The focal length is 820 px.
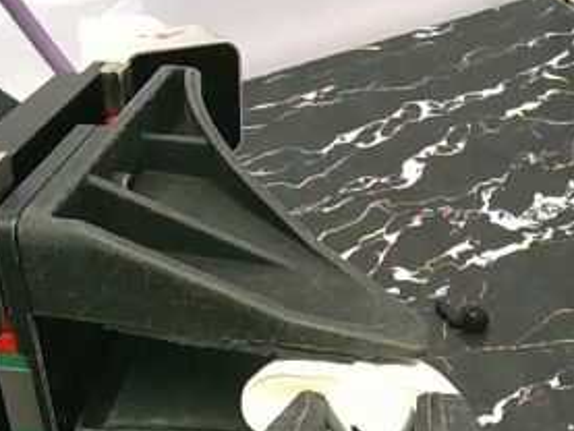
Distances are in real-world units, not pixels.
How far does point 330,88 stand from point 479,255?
0.228 metres

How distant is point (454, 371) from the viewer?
406 millimetres

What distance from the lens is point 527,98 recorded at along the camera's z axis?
60.2 cm

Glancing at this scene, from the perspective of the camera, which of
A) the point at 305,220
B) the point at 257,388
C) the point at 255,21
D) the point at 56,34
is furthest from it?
the point at 255,21

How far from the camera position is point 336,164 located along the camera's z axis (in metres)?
0.566

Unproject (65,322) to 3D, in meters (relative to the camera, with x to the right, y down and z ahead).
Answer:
(-0.047, 0.023, 0.183)

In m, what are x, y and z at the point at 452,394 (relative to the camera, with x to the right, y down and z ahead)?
(0.033, 0.036, 0.158)

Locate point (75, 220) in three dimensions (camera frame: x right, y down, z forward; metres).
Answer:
(-0.042, 0.002, 0.174)

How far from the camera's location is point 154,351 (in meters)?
0.202

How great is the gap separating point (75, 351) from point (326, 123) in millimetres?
439

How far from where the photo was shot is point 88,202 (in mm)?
179

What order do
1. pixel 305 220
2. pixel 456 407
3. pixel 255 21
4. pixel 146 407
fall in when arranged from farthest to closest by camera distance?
pixel 255 21, pixel 305 220, pixel 146 407, pixel 456 407

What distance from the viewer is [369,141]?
0.582m

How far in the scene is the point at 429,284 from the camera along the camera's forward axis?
459 mm

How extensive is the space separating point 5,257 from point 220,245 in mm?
43

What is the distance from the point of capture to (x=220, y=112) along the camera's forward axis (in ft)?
0.973

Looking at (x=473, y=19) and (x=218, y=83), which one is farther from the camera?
(x=473, y=19)

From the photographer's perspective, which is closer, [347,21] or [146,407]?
[146,407]

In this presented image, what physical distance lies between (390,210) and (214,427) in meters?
0.351

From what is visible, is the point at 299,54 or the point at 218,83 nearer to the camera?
the point at 218,83

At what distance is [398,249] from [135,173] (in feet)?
0.967

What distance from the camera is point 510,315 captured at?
0.430 m

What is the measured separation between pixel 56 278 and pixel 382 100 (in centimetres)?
48.4
